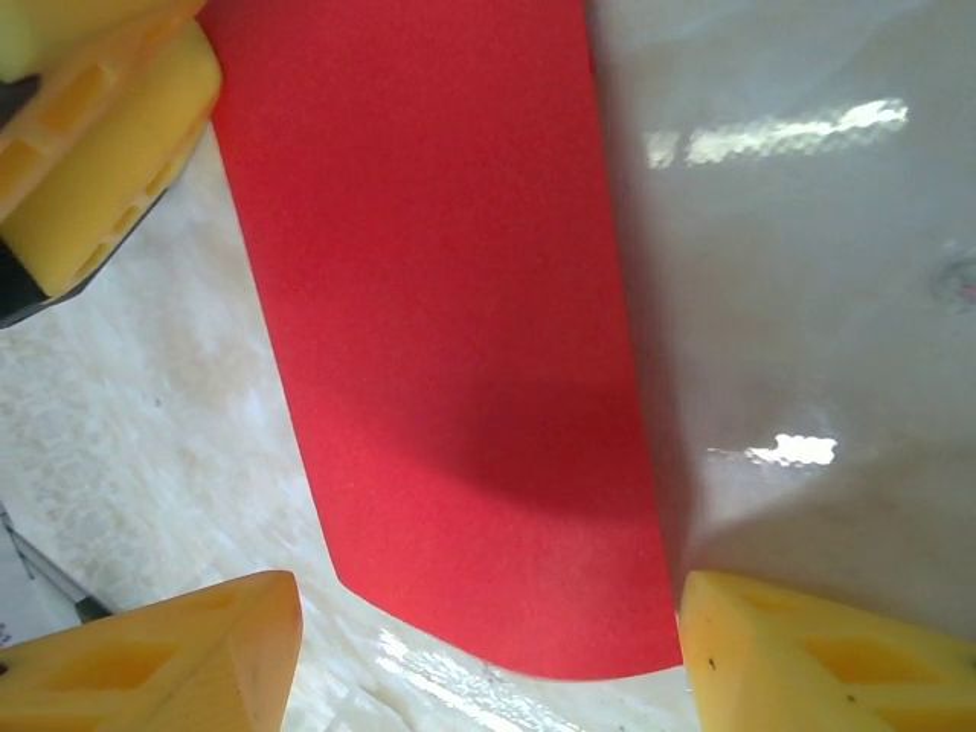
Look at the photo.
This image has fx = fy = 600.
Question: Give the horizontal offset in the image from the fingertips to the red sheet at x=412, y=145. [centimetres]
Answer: 1.3 left

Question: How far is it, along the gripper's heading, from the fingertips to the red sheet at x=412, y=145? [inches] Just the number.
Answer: 1.5

